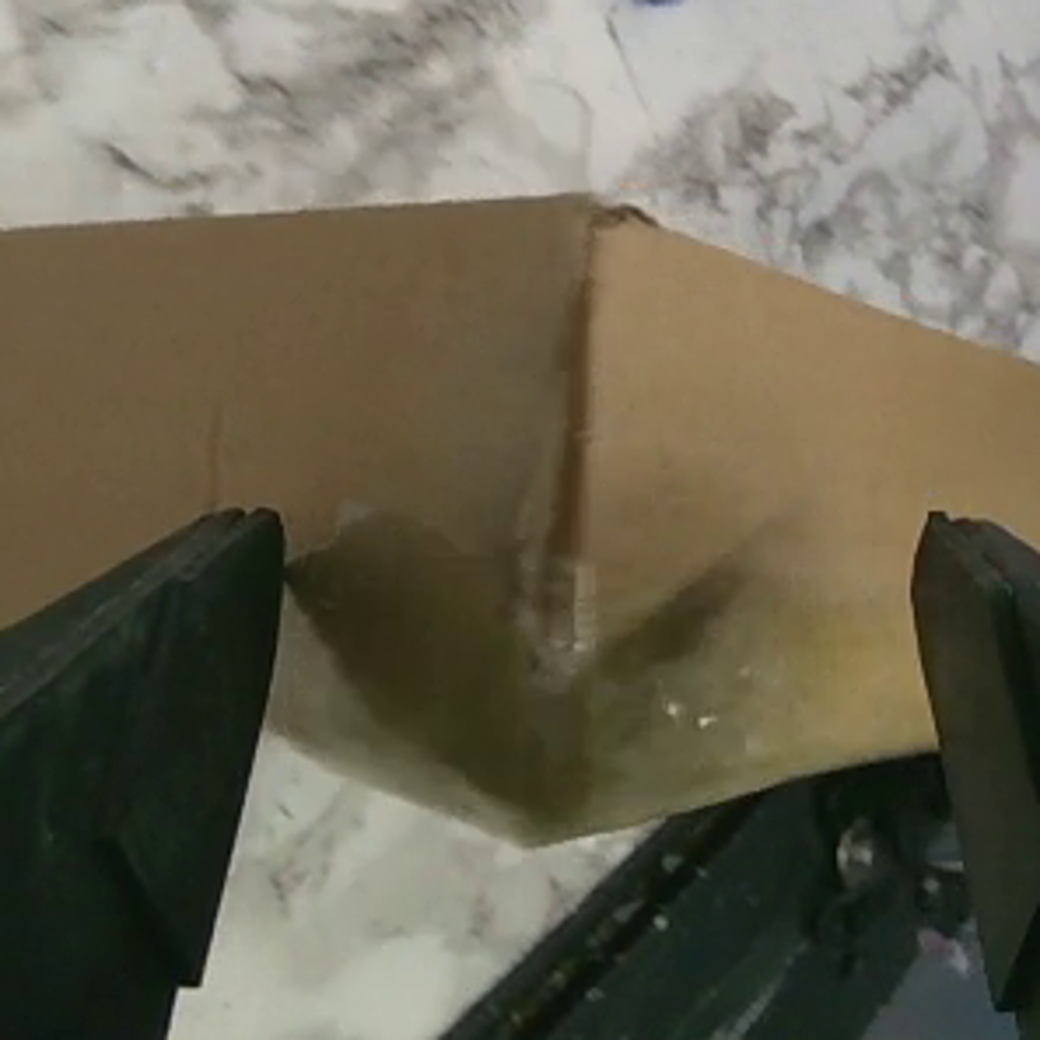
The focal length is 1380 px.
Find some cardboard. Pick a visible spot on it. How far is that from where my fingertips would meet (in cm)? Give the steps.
Where the fingertips would meet: pixel (597, 548), depth ≈ 14.9 cm
Cardboard: pixel (604, 477), depth ≈ 13.9 cm
Forward = object depth - fingertip depth = 13.9 - 14.9 = -1.0 cm
Right of the fingertips ≈ 0.1 cm
Down from the fingertips ≈ -0.8 cm
Distance = sqrt(forward^2 + right^2 + down^2) = sqrt((-1.0)^2 + 0.1^2 + (-0.8)^2) = 1.3 cm
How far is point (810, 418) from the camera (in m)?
0.17
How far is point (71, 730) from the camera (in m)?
0.10
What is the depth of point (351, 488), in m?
0.15
